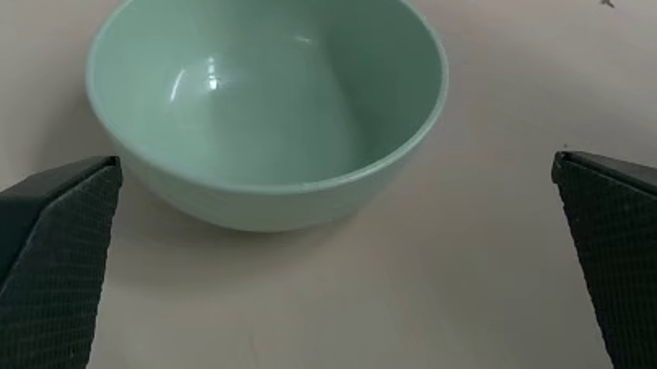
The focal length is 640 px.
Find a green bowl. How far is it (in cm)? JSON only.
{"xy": [267, 93], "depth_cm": 28.3}
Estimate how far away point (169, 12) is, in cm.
27.2
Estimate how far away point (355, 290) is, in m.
0.22
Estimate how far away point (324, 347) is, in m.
0.21
